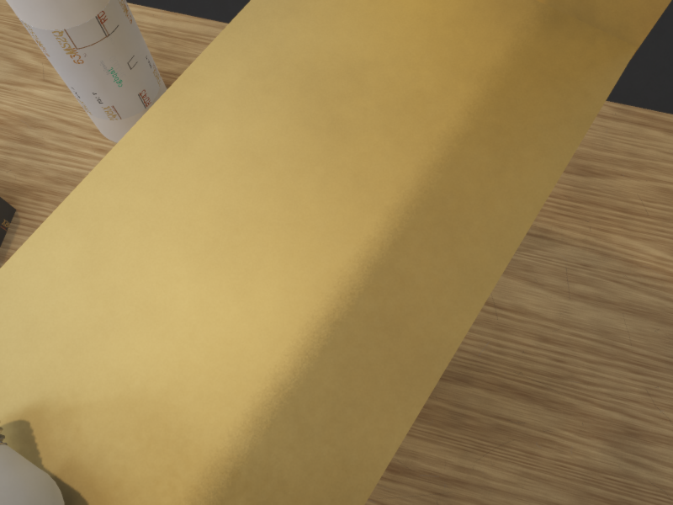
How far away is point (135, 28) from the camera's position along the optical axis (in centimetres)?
45.7

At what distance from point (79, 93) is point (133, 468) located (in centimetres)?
38.0

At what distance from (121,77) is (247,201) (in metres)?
0.301

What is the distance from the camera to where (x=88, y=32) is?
41.1 cm

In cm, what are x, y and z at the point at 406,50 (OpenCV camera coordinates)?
(3.1, -9.0, 25.3)

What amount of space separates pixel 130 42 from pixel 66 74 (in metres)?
0.057

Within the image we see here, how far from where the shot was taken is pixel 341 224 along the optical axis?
0.729 feet

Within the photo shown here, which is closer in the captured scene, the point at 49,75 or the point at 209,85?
the point at 209,85

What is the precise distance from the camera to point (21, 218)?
51.4 centimetres

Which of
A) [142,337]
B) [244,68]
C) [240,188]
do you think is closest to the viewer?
[142,337]

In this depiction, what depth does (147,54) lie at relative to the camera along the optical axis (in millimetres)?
485

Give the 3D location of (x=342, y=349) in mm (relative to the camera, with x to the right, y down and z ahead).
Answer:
(2, 35, 204)

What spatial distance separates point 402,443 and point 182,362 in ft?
0.921

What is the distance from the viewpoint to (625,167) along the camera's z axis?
0.525 meters

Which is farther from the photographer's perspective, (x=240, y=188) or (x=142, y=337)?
(x=240, y=188)

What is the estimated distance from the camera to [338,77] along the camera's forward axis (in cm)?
24.8

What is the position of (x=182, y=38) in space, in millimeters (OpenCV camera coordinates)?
(-161, -223, 587)

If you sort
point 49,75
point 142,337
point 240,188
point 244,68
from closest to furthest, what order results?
point 142,337 → point 240,188 → point 244,68 → point 49,75

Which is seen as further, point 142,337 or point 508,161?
point 508,161

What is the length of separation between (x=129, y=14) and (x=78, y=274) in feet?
1.011

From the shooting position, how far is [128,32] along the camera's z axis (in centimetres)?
44.3

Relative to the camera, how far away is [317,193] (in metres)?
0.227

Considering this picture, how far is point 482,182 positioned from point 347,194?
2.17 inches
